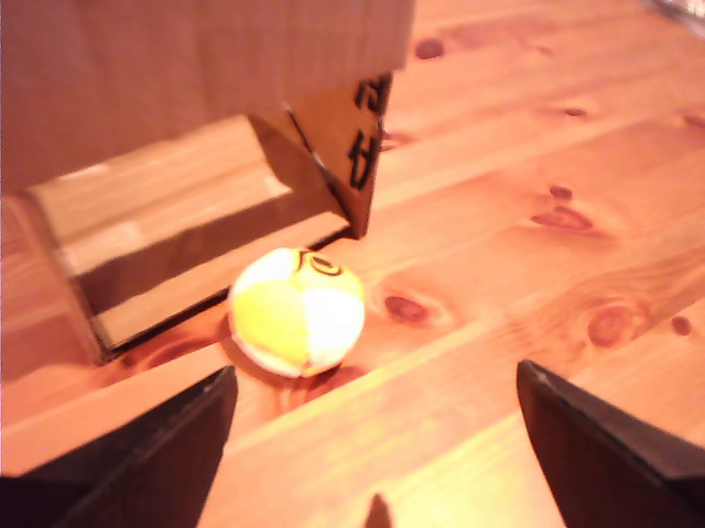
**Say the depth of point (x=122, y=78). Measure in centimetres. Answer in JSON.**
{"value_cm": 14.2}

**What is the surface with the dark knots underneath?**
The box and the ball are both resting on the knotty wooden surface.

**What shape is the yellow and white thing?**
round, like a ball

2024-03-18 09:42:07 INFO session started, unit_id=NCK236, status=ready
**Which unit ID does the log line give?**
The log line gives the unit ID NCK236.

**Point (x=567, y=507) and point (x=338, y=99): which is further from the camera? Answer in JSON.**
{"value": "point (x=338, y=99)"}

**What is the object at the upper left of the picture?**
an open box

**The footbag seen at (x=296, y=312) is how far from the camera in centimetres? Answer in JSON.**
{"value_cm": 19.9}

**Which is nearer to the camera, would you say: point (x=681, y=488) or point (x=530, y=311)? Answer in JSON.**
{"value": "point (x=681, y=488)"}

